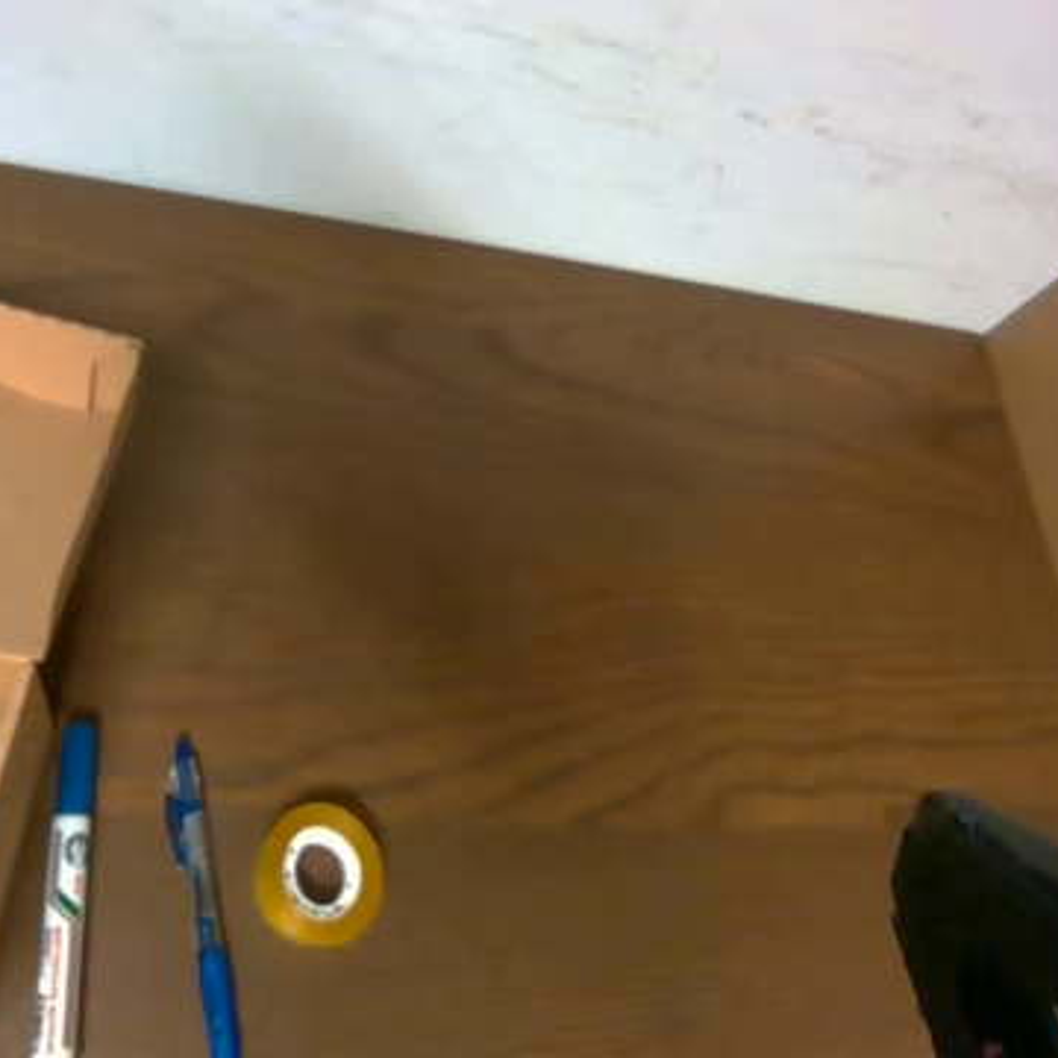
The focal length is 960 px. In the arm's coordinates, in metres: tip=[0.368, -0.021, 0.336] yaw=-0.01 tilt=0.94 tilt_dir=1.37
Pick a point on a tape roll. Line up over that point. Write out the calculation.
Tape roll: pixel (315, 909)
Going straight down, the gripper lands at: (215, 990)
Gap right in the picture ~ 0.037 m
Gap up in the picture ~ 0.031 m
Picture right, in the arm's axes = (cos(yaw), sin(yaw)) = (cos(-0.01), sin(-0.01)) = (1.000, -0.010)
Picture up, in the arm's axes = (-sin(yaw), cos(yaw)) = (0.010, 1.000)
Move = gap right * picture right + gap up * picture up = 0.037 * (1.000, -0.010) + 0.031 * (0.010, 1.000) = (0.037, 0.031) m
Goal = tip + move = (0.368, -0.021) + (0.037, 0.031) = (0.405, 0.010) m
Distance to move = sqrt(0.037**2 + 0.031**2) = 0.048 m
Lined up before moving (within 0.02 m)? 0.048 >= 0.02, so no
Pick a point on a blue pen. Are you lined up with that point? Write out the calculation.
Blue pen: pixel (186, 821)
Going straight down, the gripper lands at: (215, 990)
Gap right in the picture ~ -0.020 m
Gap up in the picture ~ 0.066 m
Picture right, in the arm's axes = (cos(yaw), sin(yaw)) = (cos(-0.01), sin(-0.01)) = (1.000, -0.010)
Picture up, in the arm's axes = (-sin(yaw), cos(yaw)) = (0.010, 1.000)
Move = gap right * picture right + gap up * picture up = -0.020 * (1.000, -0.010) + 0.066 * (0.010, 1.000) = (-0.019, 0.066) m
Goal = tip + move = (0.368, -0.021) + (-0.019, 0.066) = (0.349, 0.045) m
Distance to move = sqrt((-0.019)**2 + 0.066**2) = 0.069 m
Lined up (within 0.02 m)? 0.069 >= 0.02, so no
